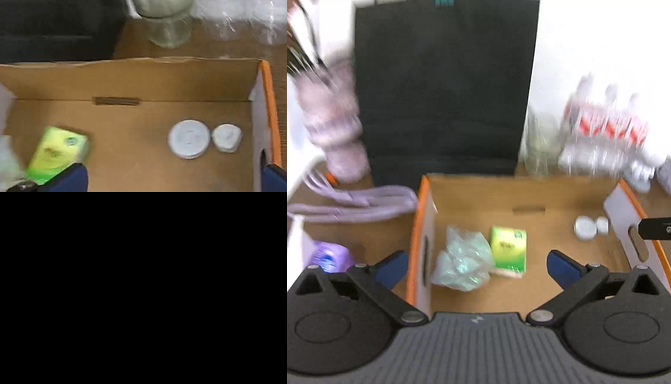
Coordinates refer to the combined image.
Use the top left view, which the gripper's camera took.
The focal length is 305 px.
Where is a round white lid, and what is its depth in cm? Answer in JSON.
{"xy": [189, 139], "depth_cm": 30.0}
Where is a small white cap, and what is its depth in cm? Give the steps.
Location: (227, 138)
Edges: (212, 138), (241, 138)
Size in pixels = 241 - 212 = 29 px
Actual size ≈ 2.9 cm
Depth = focal length · actual size / size in pixels = 305 · 2.9 / 29 = 30.5 cm
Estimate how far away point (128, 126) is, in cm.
33.0
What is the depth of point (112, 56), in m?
0.402
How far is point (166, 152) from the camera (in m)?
0.306
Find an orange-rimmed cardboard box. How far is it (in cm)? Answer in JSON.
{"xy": [268, 104], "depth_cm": 25.0}
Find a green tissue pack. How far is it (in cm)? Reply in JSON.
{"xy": [57, 150], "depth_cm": 30.0}
